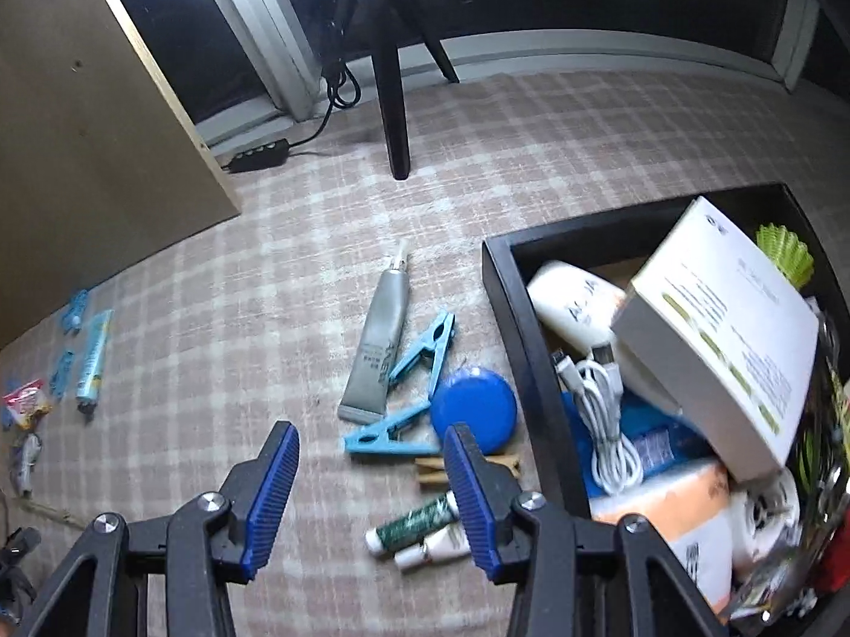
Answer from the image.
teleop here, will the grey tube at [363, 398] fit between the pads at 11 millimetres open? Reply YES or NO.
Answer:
NO.
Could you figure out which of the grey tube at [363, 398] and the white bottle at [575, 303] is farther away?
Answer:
The grey tube, by depth.
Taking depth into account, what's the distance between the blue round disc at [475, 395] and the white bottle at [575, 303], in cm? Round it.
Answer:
Around 8 centimetres.
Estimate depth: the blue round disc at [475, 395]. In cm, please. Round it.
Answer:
Looks like 20 centimetres.
